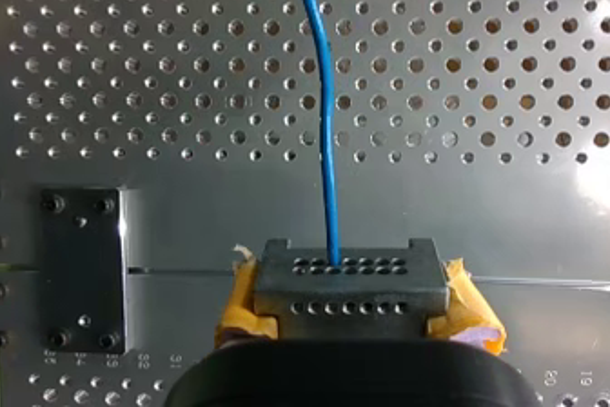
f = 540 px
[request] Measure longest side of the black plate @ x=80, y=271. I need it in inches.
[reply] 3.9 in
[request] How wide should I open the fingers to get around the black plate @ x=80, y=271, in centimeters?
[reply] 5.2 cm
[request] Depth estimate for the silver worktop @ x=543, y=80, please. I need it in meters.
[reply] 0.297 m
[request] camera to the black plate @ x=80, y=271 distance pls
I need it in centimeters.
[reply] 32.5 cm
